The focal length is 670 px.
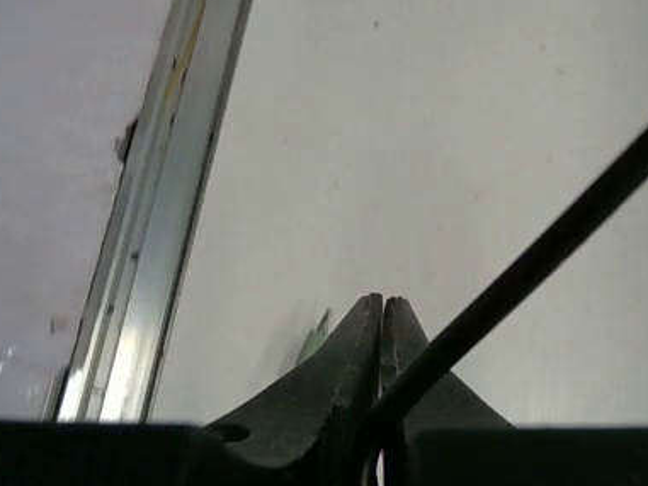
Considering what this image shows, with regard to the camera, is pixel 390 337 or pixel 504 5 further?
pixel 504 5

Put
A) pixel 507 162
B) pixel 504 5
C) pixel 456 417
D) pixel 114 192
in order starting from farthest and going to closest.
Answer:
pixel 504 5
pixel 507 162
pixel 114 192
pixel 456 417

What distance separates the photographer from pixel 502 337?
0.383 meters

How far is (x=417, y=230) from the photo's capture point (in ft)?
1.284

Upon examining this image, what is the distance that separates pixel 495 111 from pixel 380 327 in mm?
329

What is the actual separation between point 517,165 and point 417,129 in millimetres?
69

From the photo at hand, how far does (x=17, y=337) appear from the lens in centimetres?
34.2

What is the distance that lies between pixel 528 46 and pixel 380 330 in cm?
37.2

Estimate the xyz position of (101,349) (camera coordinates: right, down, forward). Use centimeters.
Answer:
(-10.9, 5.3, 34.7)

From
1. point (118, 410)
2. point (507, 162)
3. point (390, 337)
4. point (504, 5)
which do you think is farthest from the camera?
point (504, 5)

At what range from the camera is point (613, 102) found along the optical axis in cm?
43.9

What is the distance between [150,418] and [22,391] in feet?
0.196

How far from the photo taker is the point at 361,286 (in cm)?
37.7

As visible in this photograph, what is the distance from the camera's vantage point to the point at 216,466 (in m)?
0.035

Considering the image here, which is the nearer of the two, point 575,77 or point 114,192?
point 114,192

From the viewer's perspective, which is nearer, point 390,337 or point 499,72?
point 390,337

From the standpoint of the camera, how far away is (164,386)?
34.7cm

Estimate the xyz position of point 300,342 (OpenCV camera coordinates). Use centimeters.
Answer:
(-1.2, 5.4, 36.4)

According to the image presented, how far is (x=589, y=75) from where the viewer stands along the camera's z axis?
17.38 inches

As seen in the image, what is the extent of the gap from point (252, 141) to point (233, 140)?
0.034 ft

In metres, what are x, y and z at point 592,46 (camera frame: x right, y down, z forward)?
(0.189, -0.139, 0.448)

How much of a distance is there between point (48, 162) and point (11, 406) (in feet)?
0.406

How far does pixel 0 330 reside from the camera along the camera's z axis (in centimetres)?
34.1
